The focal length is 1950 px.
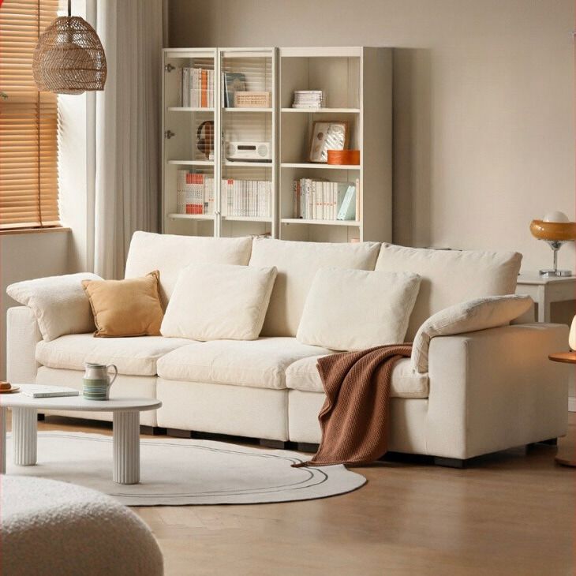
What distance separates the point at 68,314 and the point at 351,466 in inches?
93.1

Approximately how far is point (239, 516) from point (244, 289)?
2.93 m

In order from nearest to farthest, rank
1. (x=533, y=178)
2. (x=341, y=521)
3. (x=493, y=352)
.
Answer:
(x=341, y=521) → (x=493, y=352) → (x=533, y=178)

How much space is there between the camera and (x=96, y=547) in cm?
413

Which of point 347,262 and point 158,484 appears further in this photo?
point 347,262

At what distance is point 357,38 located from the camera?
38.4 feet

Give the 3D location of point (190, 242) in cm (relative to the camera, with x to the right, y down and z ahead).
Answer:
(-53, -25, 1060)

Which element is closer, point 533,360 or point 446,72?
point 533,360

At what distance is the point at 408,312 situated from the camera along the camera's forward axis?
9046 millimetres

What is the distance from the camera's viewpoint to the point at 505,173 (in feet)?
35.8

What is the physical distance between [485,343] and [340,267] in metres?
1.52

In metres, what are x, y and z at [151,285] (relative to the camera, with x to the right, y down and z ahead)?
(-0.73, -0.01, 10.39)

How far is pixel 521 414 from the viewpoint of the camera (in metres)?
8.66

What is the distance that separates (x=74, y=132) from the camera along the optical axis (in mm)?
11917

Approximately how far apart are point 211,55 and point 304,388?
3907 millimetres

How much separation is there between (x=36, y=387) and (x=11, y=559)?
4.33 meters

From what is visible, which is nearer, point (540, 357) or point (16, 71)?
point (540, 357)

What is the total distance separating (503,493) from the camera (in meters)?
7.55

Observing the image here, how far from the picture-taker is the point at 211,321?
982 centimetres

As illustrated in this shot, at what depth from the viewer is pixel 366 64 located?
11140 mm

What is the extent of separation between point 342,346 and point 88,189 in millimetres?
3273

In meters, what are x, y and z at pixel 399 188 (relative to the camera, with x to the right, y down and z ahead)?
(0.66, -0.59, 11.60)

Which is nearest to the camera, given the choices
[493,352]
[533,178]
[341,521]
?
[341,521]
